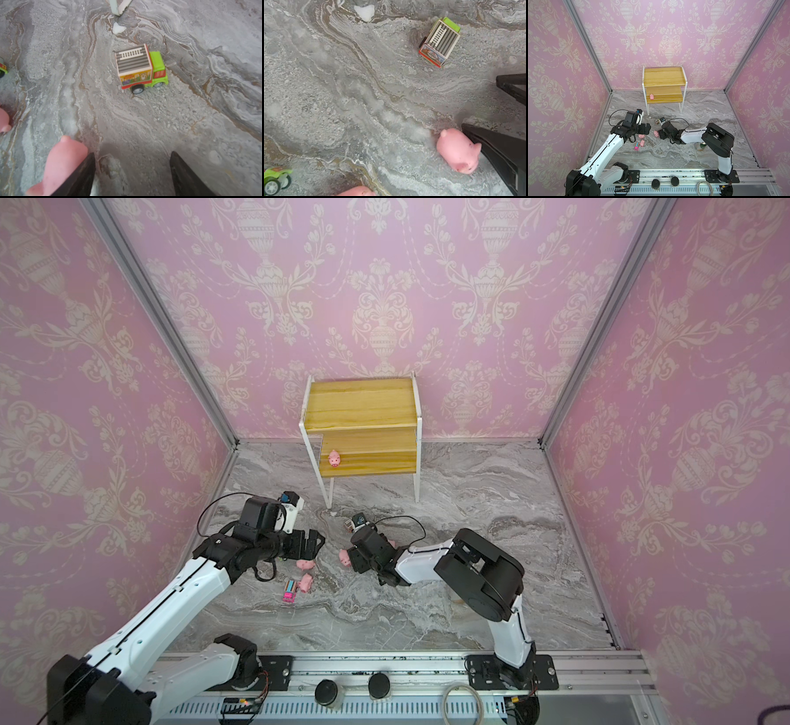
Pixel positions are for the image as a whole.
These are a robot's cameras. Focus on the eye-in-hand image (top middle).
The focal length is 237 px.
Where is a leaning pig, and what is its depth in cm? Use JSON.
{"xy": [459, 149], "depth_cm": 22.2}
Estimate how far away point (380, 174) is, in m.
0.227
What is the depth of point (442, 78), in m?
0.259
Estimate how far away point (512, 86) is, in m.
0.264
